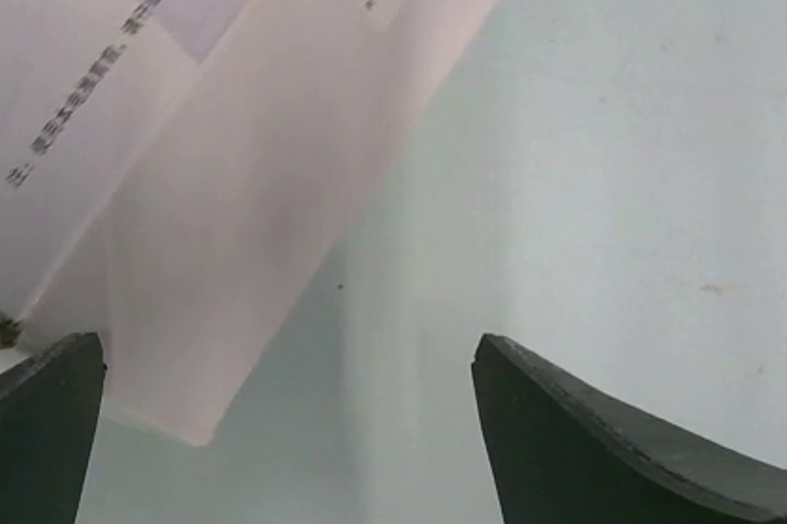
After a 40 mm push forward along its pointing axis, is the end effector still shy of the box @ 89,70?
Answer: Yes.
The box @ 89,70: left or right of the hand? Reply in plain English.
Answer: To grasp the box @ 89,70, the jaws have to slide left.
